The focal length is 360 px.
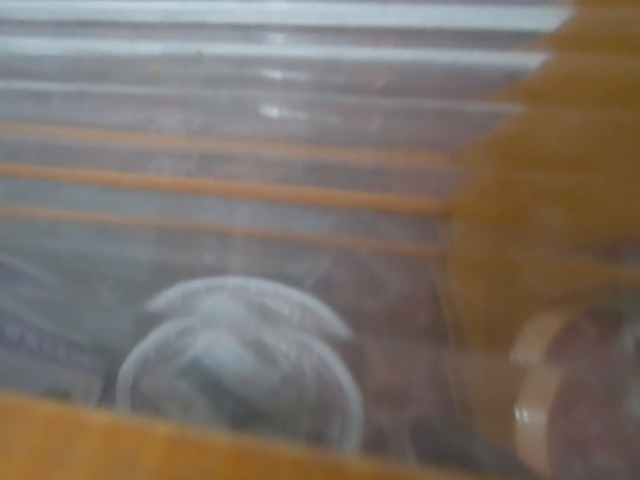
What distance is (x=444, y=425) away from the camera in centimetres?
18.0

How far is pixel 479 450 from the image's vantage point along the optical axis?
0.17 meters

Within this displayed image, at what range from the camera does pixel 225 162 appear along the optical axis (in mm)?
230

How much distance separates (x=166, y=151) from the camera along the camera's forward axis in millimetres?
228

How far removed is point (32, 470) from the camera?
0.07 meters

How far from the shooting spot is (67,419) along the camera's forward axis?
0.09m

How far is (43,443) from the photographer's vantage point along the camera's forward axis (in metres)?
0.07

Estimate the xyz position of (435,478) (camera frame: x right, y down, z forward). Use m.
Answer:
(0.025, 0.052, 0.096)

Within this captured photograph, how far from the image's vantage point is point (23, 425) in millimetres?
95

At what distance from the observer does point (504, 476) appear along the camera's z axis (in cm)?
17.3
